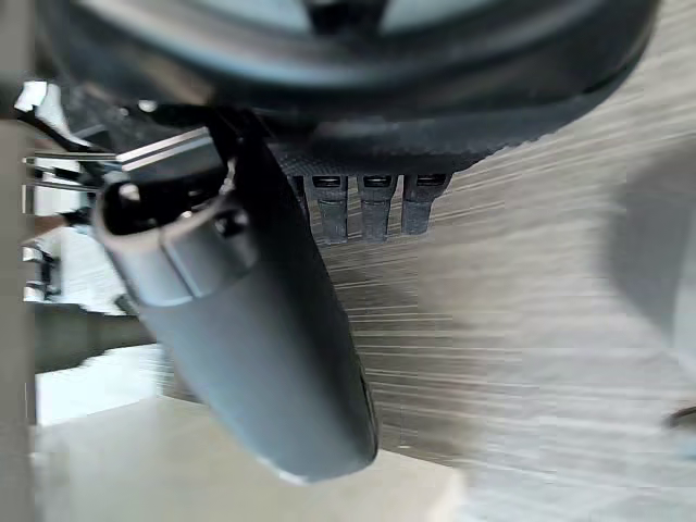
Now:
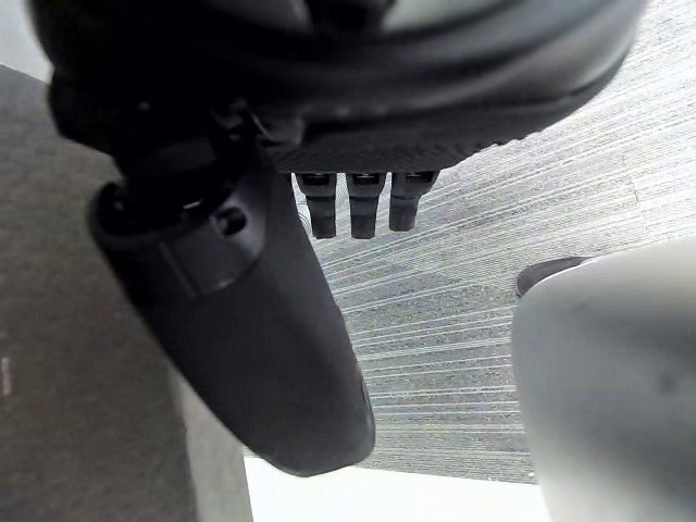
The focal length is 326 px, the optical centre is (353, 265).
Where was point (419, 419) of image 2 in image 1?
hidden
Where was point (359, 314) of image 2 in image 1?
hidden
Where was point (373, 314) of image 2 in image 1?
hidden
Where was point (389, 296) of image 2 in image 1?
hidden
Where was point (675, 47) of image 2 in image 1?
hidden
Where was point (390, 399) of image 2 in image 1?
hidden
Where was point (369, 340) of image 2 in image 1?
hidden
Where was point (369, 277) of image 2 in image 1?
hidden
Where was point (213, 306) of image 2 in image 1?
on the gripper
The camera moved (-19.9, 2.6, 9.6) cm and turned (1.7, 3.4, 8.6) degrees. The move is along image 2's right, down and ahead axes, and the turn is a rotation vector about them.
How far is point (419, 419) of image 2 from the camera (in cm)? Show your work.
Same point in image 1: hidden, so can't triangulate
Estimated depth: about 66.9 cm
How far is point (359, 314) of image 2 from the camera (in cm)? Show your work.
Same point in image 1: hidden, so can't triangulate
Estimated depth: about 73.4 cm
